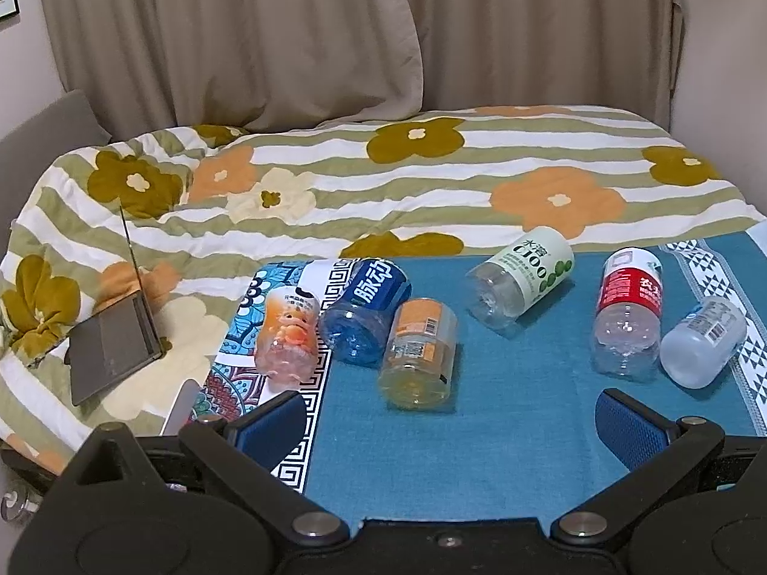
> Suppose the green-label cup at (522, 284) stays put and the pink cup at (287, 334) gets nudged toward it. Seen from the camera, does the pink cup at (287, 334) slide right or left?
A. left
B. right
B.
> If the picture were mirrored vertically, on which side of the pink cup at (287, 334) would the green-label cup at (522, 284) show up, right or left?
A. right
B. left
A.
